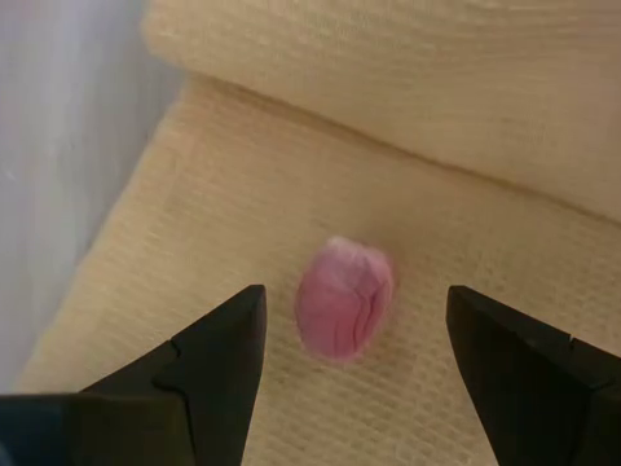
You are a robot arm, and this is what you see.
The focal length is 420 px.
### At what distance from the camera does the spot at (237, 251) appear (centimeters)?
12.3

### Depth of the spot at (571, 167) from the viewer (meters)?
0.111

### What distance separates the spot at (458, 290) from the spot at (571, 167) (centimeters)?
4.9

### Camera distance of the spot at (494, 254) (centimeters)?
11.7

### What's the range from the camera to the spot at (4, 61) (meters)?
0.149

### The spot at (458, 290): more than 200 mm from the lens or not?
No

